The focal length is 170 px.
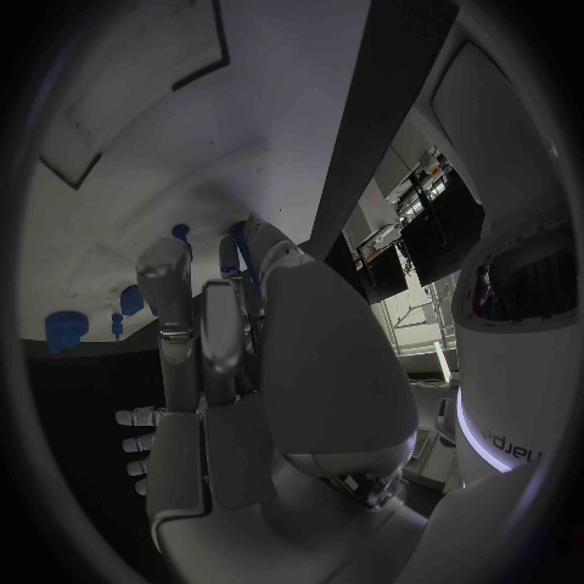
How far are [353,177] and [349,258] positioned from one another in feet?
4.689

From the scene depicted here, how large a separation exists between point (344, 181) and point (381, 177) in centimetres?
97.4

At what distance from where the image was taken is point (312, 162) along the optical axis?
4.25 inches

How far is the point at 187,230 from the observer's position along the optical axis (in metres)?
0.100

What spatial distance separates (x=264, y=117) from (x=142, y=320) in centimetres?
28.2

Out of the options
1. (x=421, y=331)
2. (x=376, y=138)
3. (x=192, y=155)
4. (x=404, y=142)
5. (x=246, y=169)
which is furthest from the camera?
(x=421, y=331)

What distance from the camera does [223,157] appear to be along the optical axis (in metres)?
0.072

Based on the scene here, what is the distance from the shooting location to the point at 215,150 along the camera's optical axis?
0.221ft

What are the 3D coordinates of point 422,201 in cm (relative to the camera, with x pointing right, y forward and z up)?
(74.3, 66.7, 39.7)

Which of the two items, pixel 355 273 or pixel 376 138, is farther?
pixel 355 273

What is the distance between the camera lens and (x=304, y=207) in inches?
6.36

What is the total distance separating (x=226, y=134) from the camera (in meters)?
0.063

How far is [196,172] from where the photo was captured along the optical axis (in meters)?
0.071

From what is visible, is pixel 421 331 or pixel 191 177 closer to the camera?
pixel 191 177

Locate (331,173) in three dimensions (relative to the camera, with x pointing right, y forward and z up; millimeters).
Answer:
(40, 132, 86)

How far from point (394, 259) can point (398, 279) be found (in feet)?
0.491

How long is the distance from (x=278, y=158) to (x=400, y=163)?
0.989m

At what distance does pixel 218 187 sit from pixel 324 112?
73 mm

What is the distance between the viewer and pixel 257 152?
3.18 inches

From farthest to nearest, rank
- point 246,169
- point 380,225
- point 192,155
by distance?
point 380,225, point 246,169, point 192,155

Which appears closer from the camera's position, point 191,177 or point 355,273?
point 191,177

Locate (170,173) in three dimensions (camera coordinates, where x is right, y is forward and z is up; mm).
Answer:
(-60, 63, 49)

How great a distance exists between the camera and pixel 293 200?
0.462ft
